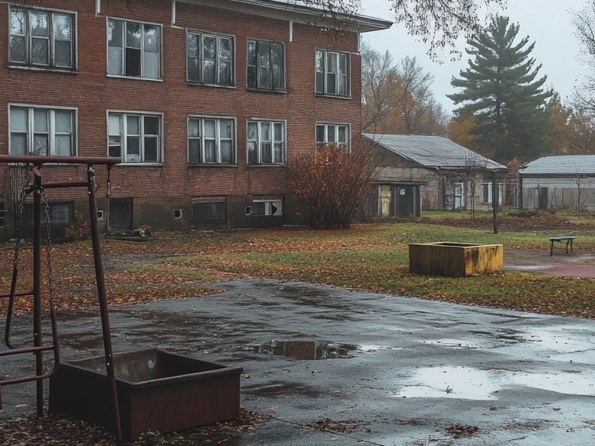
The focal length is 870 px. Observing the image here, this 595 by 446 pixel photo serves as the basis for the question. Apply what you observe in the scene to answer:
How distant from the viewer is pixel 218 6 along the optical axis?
3444 centimetres

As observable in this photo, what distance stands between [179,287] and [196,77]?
19.4m

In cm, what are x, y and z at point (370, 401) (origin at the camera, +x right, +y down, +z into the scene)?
(64, 155, 755)

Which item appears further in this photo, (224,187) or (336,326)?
(224,187)

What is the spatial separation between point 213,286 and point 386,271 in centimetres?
432

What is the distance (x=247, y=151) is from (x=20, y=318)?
2375 cm

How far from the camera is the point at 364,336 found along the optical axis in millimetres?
11042

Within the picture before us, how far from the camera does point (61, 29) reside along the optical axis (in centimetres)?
3038

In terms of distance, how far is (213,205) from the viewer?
3512 cm

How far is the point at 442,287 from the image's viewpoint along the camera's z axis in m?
16.1

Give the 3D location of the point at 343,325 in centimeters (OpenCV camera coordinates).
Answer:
(64, 142, 1199)

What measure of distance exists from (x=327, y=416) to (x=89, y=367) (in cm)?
200

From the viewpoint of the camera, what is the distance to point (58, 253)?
81.7 feet

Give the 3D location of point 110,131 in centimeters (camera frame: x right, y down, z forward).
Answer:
(-675, -332, 3194)

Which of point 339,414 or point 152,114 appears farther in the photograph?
point 152,114

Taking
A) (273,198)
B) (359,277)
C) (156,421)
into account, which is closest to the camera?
(156,421)

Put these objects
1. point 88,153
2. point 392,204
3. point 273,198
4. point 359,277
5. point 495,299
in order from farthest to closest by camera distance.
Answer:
point 392,204 → point 273,198 → point 88,153 → point 359,277 → point 495,299

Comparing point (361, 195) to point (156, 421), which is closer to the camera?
point (156, 421)

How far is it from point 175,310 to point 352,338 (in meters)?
3.64

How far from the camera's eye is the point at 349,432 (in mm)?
6569

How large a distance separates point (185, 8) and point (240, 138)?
5595 mm

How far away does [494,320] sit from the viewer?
488 inches

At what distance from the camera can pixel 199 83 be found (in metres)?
34.4
